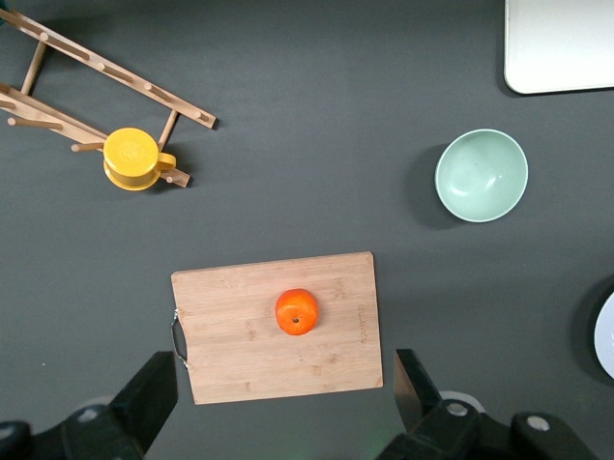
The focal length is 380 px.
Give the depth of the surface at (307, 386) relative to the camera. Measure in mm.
Estimated at 646 mm.
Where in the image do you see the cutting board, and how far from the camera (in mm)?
(235, 350), 639 mm
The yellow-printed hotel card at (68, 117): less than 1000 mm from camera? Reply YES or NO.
I don't see any yellow-printed hotel card in this image.
